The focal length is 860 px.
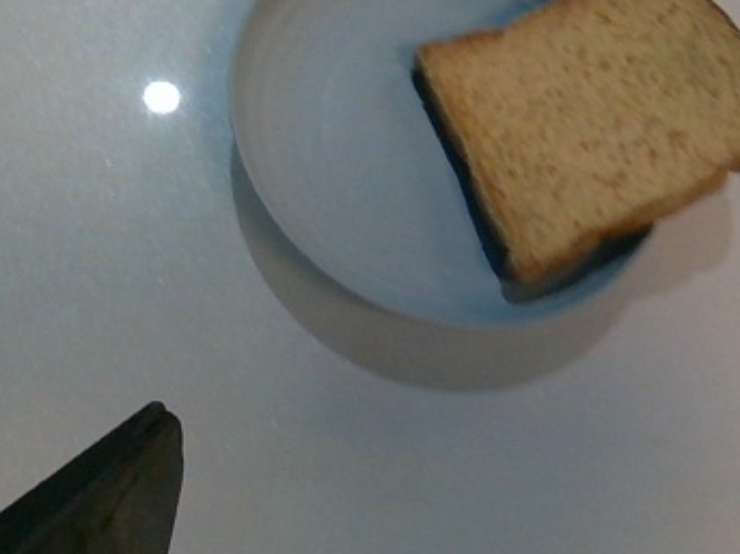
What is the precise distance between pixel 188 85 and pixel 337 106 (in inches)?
2.49

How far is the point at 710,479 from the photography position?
36.2cm

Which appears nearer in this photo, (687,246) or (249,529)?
(249,529)

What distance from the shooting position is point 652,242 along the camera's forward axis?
1.276ft

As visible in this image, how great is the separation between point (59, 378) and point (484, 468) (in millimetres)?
165

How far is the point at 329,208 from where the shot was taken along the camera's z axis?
35.9cm

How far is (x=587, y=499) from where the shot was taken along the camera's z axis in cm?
34.9

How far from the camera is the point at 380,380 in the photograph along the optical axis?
346mm

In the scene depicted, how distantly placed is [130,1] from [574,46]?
194 millimetres

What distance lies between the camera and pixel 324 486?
1.086 ft

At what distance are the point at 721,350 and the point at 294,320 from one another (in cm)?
19.4

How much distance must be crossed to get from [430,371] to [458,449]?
0.108 ft

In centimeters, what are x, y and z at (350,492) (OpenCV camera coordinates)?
(-0.7, 8.2, 33.2)

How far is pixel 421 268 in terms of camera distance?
0.359 m

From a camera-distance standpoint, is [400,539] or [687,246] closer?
[400,539]

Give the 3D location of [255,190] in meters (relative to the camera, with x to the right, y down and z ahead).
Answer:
(-0.043, -0.033, 0.335)

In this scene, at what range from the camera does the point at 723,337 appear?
383 millimetres

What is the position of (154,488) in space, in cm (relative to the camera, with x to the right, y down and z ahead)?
(-2.3, 2.3, 9.5)

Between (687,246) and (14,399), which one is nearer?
(14,399)

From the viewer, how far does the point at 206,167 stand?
14.23 inches

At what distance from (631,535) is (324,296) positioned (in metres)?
0.160
